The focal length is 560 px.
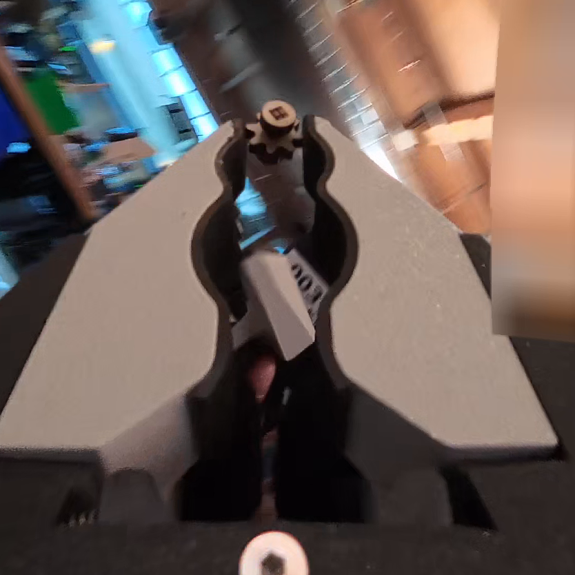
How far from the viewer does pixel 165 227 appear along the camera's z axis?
97 millimetres

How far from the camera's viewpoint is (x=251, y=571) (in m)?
0.056

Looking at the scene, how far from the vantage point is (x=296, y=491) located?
22.8 centimetres

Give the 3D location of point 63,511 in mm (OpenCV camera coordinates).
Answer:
(-23, 22, 63)

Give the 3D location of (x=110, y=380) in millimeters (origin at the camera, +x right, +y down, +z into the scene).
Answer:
(-23, 11, 74)

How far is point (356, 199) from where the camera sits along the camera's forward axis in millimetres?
103

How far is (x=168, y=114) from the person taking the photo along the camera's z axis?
9.668 ft

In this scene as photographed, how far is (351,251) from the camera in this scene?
94 mm

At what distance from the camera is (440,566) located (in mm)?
56

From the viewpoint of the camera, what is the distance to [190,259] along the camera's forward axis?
9.1 centimetres

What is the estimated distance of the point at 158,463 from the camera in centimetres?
7.3
